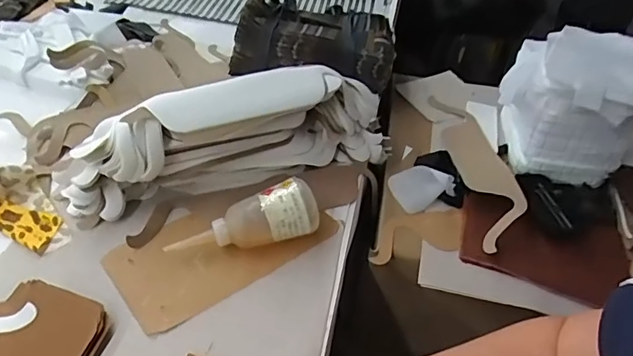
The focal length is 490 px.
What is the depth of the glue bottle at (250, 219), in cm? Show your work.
Edges: (166, 251), (308, 185)
True size ≈ 17.9 cm
Apparent size = √((308 - 166)² + (251 - 185)²) = 157 px
Distance from the camera = focal length × true size / apparent size = 490 × 17.9 / 157 = 55.9 cm
